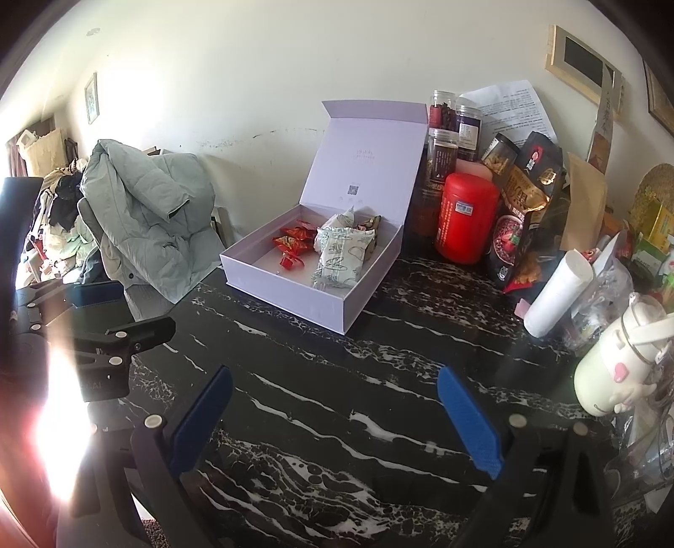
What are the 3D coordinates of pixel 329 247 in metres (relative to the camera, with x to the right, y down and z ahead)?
(-0.008, -0.065, 0.374)

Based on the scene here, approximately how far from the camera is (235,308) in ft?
1.215

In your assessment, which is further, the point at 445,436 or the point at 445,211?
the point at 445,211

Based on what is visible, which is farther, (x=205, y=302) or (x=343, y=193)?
(x=343, y=193)

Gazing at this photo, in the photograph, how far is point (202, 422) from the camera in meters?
0.076

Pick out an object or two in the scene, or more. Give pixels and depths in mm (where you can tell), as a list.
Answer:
- white bottle (613, 367)
- white paper roll (558, 291)
- red canister (466, 217): 382 mm
- open lavender box (295, 302): 342 mm

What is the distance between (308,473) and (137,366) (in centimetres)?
27.9

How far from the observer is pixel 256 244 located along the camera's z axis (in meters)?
0.443

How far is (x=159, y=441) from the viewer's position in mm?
55

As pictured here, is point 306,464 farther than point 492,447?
Yes

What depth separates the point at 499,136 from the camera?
37.2 centimetres

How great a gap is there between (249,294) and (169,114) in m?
1.015

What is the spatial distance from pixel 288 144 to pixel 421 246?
49.9 cm

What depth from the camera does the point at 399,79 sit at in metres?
0.442

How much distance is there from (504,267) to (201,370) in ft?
1.605

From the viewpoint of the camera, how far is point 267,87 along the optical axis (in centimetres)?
57.1

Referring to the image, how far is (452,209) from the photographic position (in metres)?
0.393

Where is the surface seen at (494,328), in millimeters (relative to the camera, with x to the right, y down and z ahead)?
(234, 53, 324)
